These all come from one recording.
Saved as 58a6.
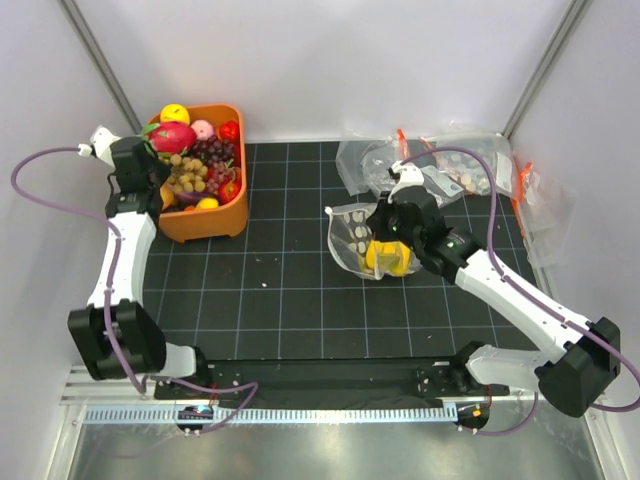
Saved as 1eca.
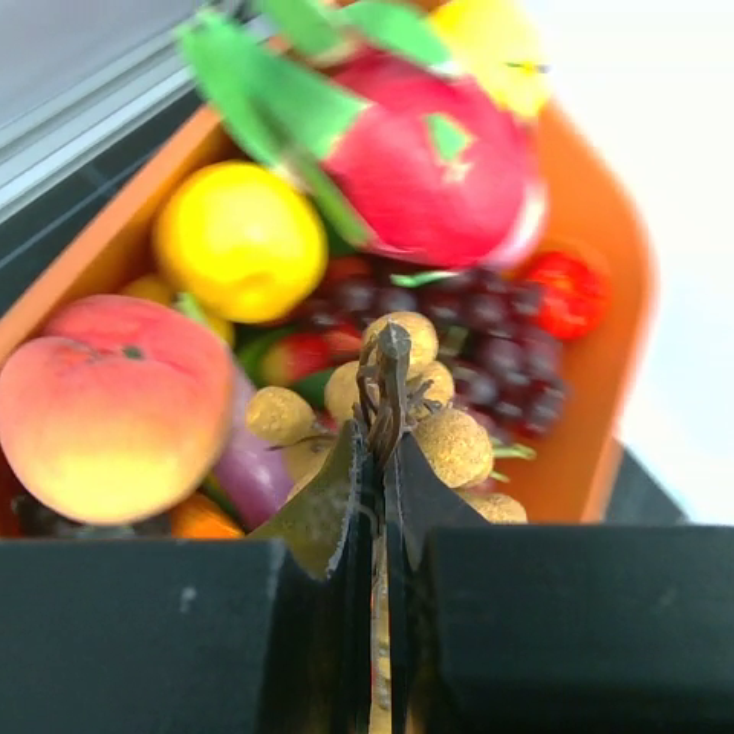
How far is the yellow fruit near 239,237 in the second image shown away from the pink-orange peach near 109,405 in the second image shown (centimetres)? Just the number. 10.0
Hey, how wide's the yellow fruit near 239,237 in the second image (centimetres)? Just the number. 7.5
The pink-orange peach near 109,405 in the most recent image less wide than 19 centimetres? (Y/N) Y
